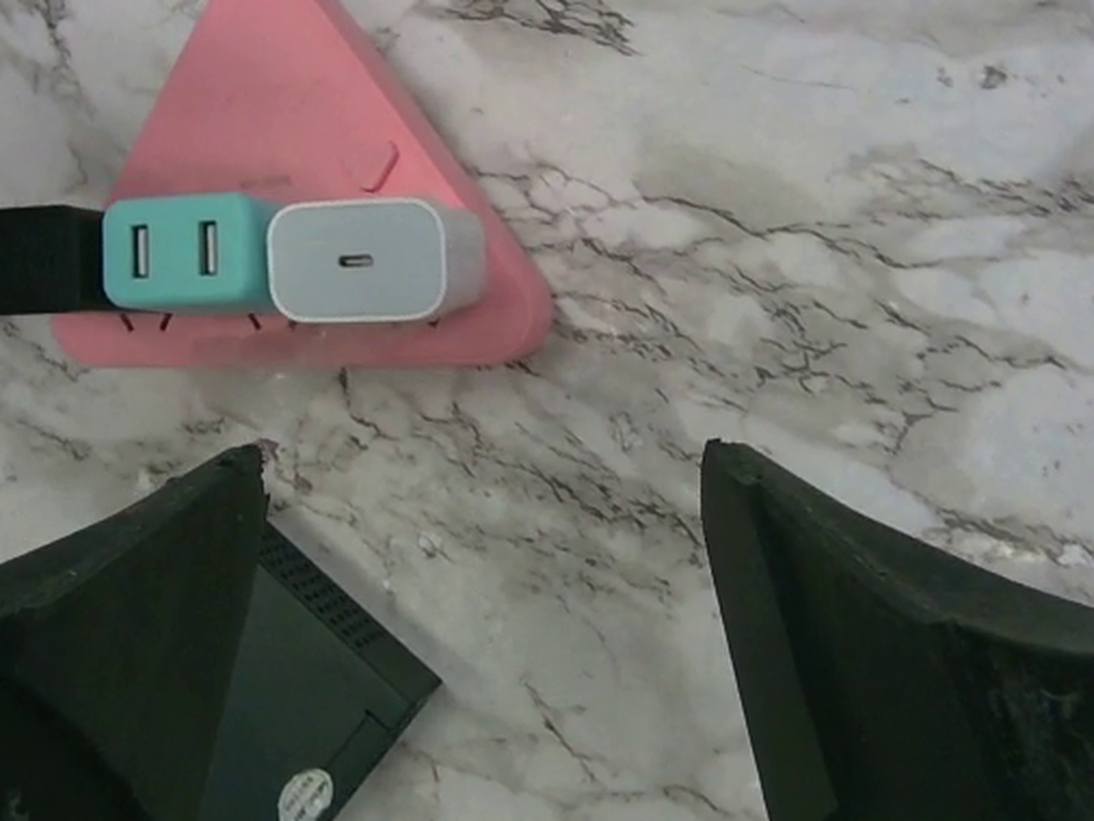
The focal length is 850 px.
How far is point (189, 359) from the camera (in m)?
0.252
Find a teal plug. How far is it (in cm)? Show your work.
Position in the image: (189, 251)
Edges: (188, 313), (190, 196)
Apparent span = sqrt((190 - 188)**2 + (313 - 196)**2) = 117 px
True span ~ 2.7 cm
Distance from the camera = focal length * true span / apparent span = 850 * 2.7 / 117 = 19.6 cm
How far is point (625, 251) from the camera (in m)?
0.255
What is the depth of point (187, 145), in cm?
24.2
